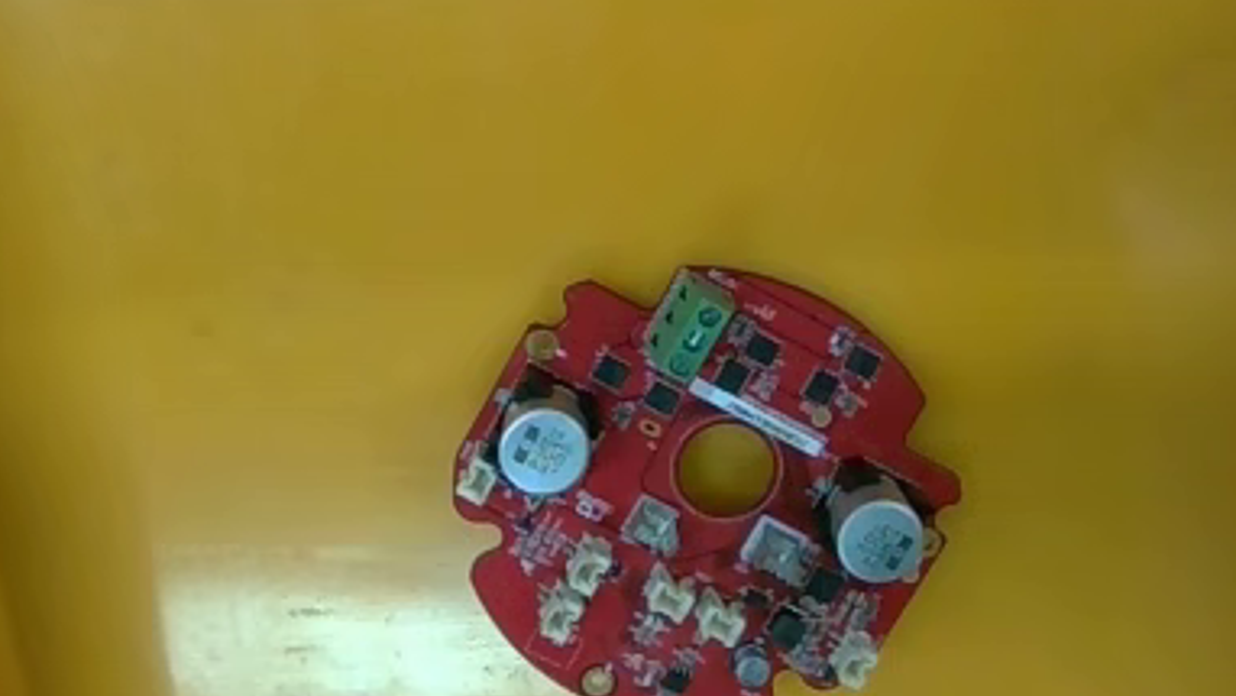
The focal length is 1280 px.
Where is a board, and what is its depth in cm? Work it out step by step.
Pixel: (703, 493)
Opposite edges: (490, 392), (907, 601)
Span in the image = sqrt((907 - 490)^2 + (601 - 392)^2) = 466 px
Physical span: about 9.0 cm
Depth = focal length * physical span / span in the image = 1280 * 9.0 / 466 = 24.7 cm
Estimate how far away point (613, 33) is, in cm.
22.0
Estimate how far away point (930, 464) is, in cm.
24.1
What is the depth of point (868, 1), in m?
0.219
